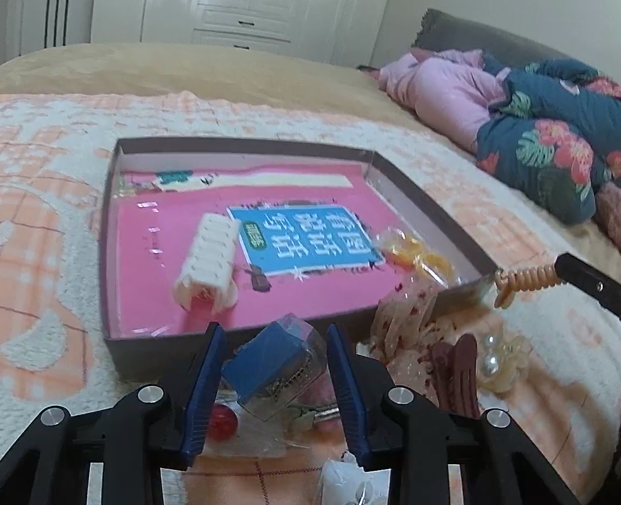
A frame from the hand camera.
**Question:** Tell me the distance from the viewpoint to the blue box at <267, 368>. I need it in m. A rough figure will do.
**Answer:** Its depth is about 0.10 m.

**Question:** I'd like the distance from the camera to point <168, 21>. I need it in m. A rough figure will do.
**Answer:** Looks like 1.86 m.

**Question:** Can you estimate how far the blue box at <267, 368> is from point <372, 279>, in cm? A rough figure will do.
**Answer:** I get 17 cm.

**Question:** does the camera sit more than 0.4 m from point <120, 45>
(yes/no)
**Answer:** Yes.

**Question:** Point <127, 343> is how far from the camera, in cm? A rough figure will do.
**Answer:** About 12 cm from the camera.

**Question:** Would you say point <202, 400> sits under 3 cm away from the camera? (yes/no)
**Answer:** No.

